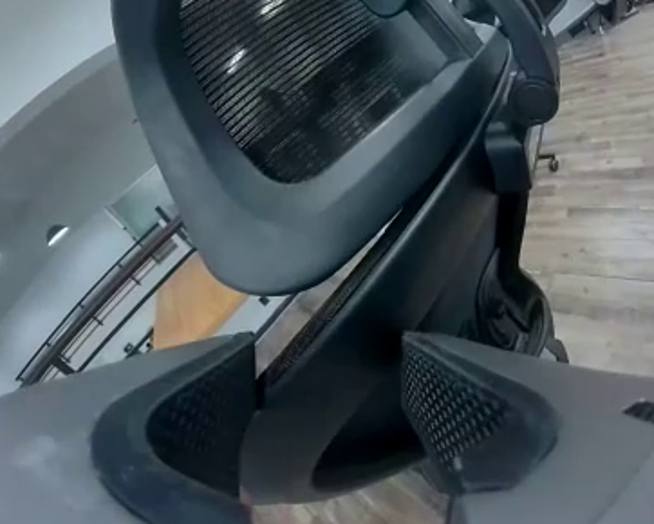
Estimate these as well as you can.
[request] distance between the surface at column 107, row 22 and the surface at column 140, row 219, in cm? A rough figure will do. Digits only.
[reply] 691
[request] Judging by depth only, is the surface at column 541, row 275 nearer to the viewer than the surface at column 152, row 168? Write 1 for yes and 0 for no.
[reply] 1
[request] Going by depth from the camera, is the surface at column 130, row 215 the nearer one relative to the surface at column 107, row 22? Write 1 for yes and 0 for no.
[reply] 0
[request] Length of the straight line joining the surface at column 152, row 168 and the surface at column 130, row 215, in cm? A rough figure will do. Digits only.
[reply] 156
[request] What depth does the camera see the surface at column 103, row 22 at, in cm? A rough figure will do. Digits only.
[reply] 101
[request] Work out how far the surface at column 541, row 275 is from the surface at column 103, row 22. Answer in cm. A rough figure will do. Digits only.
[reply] 287
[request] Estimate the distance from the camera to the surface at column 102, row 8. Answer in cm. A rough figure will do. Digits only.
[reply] 97
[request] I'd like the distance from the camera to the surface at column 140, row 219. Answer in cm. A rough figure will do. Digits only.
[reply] 675
